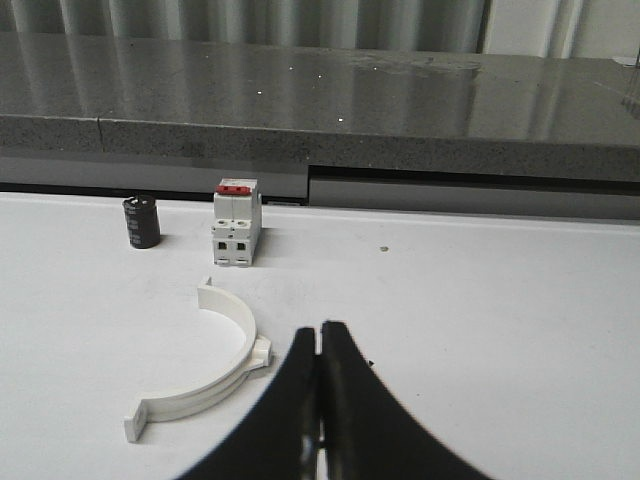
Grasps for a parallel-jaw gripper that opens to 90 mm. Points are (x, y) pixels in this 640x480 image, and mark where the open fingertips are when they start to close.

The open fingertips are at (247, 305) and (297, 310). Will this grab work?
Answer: No

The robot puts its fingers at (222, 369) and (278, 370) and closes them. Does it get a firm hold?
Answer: Yes

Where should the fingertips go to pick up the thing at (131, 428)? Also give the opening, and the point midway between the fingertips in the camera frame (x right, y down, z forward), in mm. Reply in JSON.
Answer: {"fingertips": [[228, 354], [286, 360]], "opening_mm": 43, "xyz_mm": [-44, 95, 362]}

